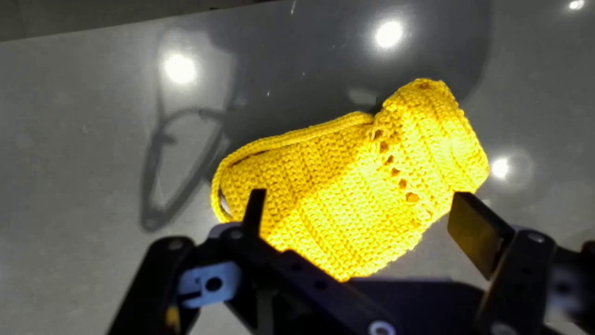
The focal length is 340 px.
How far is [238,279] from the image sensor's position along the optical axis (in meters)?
0.113

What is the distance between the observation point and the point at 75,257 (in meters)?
0.354

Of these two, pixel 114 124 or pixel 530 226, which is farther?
pixel 530 226

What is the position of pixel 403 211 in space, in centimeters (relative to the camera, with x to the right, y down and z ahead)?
(11.3, 4.6, 36.8)

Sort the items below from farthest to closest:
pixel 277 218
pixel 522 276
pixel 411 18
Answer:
pixel 411 18 → pixel 277 218 → pixel 522 276

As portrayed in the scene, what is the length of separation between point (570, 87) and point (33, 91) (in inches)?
23.21

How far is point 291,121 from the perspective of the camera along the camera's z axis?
37.1cm

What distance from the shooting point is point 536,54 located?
1.300ft

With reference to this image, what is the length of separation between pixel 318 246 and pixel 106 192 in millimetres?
226

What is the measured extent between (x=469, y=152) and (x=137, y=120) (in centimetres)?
35.1

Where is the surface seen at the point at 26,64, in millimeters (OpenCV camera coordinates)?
(-271, -103, 341)

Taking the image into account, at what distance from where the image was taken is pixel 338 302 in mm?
78

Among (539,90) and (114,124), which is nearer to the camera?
(114,124)

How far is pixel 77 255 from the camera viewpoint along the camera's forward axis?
1.162 feet

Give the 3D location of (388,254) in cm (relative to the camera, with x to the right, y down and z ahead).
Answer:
(9.5, 9.2, 36.0)

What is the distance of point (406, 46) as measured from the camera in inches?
14.98

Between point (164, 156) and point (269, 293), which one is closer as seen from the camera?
point (269, 293)

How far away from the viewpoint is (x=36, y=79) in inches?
13.50

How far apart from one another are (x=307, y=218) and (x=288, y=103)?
12.6cm

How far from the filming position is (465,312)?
0.279 ft

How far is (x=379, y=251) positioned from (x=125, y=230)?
26.8 centimetres

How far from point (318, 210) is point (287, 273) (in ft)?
0.871

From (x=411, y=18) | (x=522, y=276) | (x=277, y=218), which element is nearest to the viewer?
(x=522, y=276)
